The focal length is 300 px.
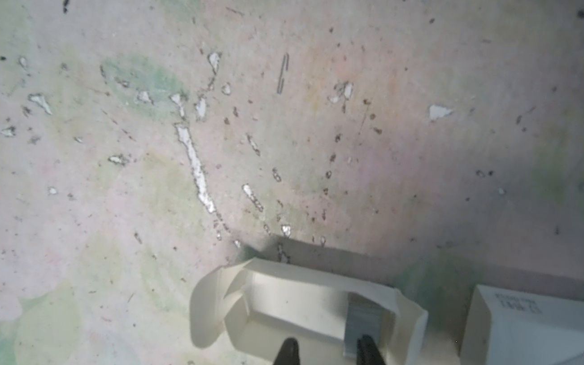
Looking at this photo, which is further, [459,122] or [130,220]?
[130,220]

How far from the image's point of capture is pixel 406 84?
0.302 ft

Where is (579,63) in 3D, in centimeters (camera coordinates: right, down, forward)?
(8.3, -3.2, 7.8)

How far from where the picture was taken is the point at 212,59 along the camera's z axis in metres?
0.11

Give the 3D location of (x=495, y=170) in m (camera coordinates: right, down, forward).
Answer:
(0.065, -0.004, 0.089)

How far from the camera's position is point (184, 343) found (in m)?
0.14

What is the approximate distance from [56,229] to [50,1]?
0.274ft

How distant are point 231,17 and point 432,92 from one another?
0.07 meters

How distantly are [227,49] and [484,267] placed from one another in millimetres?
110

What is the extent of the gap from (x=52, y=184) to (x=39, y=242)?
27mm

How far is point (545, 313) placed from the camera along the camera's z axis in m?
0.08

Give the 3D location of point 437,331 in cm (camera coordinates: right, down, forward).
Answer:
(5.2, 5.0, 10.3)

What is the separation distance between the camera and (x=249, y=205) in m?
0.11

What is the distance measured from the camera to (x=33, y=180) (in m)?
0.14

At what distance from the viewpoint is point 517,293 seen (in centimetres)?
9.2

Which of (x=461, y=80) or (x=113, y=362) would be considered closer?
(x=461, y=80)

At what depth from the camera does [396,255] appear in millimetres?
103

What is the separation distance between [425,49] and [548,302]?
0.276 ft

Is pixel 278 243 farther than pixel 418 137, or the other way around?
pixel 278 243

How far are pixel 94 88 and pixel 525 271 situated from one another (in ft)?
0.54

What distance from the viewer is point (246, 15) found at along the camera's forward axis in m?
0.10
